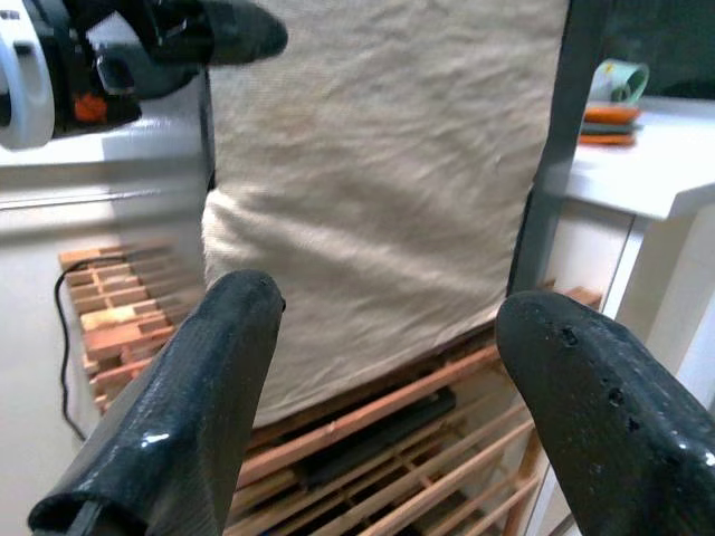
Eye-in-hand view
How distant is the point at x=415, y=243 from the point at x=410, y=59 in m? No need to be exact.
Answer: 0.14
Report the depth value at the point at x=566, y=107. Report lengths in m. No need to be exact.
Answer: 0.43
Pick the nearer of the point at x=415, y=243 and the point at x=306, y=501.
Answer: point at x=415, y=243
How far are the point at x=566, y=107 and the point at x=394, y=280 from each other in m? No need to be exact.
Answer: 0.25
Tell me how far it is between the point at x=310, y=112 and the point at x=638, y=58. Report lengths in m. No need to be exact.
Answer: 1.00
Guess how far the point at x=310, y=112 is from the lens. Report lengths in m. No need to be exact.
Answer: 0.27
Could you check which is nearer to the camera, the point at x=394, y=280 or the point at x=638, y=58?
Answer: point at x=394, y=280
